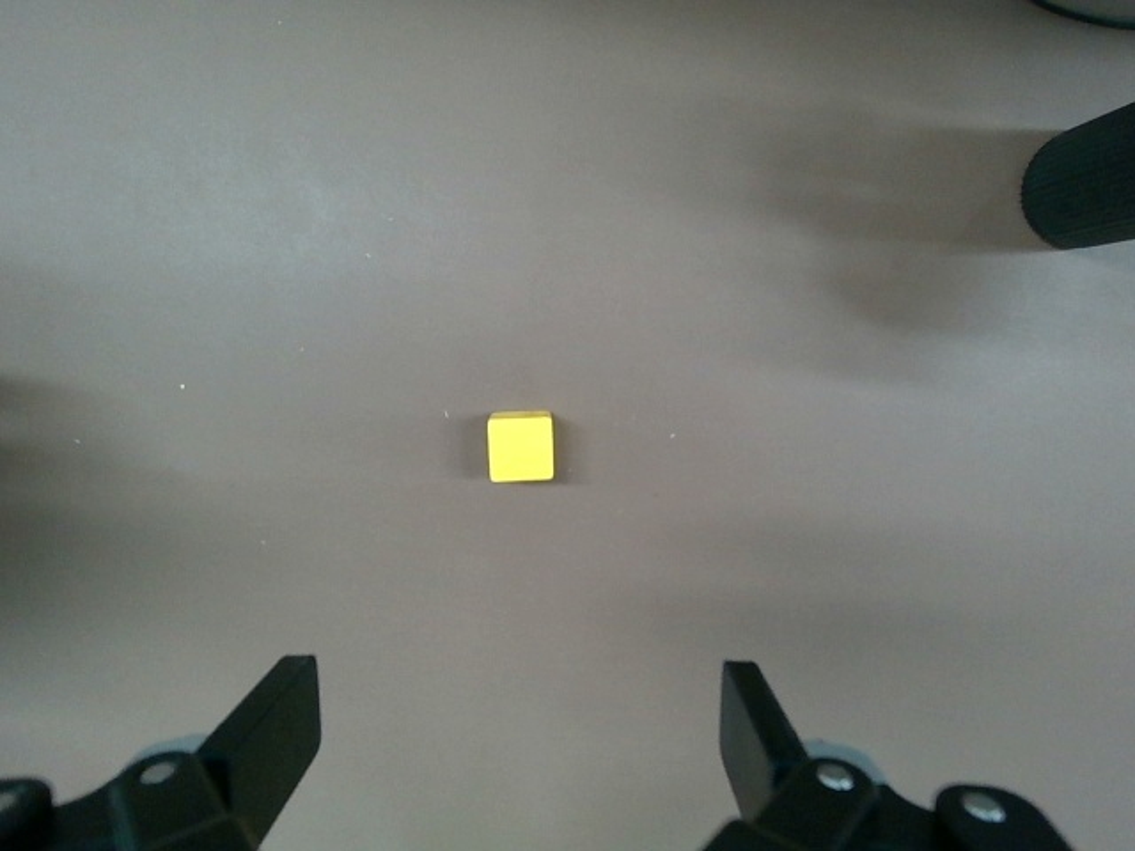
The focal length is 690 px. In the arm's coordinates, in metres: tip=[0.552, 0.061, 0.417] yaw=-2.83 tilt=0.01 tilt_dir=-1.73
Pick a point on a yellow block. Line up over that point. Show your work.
Yellow block: at (518, 449)
Spot straight below the gripper: (550, 456)
Error right in the picture ≈ -0.024 m
Error up in the picture ≈ 0.006 m
Picture right, in the arm's axes = (cos(yaw), sin(yaw)) = (cos(-2.83), sin(-2.83)) = (-0.952, -0.307)
Picture up, in the arm's axes = (-sin(yaw), cos(yaw)) = (0.307, -0.952)
Move = error right × picture right + error up × picture up = -0.024 × (-0.952, -0.307) + 0.006 × (0.307, -0.952) = (0.025, 0.002) m
New position = tip + move = (0.552, 0.061) + (0.025, 0.002) = (0.577, 0.063) m
Length of the move = √(0.025² + 0.002²) = 0.025 m
Lined up to begin with (within 0.02 m)? 0.025 ≥ 0.02, so no
